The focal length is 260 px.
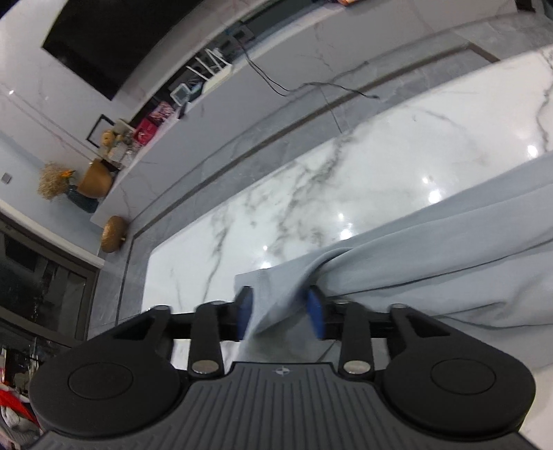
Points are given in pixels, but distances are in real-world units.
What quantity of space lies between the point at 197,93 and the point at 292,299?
1.409m

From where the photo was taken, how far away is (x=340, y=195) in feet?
0.795

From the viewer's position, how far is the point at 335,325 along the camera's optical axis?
0.325 ft

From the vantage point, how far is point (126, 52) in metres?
0.972

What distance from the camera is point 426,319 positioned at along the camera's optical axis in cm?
8.2

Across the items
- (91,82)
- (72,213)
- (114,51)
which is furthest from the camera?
(72,213)

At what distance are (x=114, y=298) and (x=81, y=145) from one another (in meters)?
1.212

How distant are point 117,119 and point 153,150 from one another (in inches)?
17.85

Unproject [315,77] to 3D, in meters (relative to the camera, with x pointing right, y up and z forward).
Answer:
(0.166, 0.752, 1.102)

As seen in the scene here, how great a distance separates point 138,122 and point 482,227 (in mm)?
1897

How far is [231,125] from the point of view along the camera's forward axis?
1.304 m

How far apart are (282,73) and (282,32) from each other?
24.8 cm

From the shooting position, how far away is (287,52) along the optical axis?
0.991m

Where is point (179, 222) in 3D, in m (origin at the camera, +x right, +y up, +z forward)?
(-0.559, 0.043, 1.346)

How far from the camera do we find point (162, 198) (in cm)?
165.4

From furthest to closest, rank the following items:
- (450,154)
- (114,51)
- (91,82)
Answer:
(91,82) > (114,51) > (450,154)

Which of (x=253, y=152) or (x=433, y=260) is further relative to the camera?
(x=253, y=152)

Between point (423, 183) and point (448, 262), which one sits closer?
point (448, 262)

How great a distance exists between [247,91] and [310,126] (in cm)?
40.0

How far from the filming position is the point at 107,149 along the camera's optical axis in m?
1.504

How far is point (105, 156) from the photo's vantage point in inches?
61.58

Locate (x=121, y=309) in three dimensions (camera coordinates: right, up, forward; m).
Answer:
(-1.032, -0.510, 1.387)

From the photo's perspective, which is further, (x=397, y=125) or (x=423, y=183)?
(x=397, y=125)
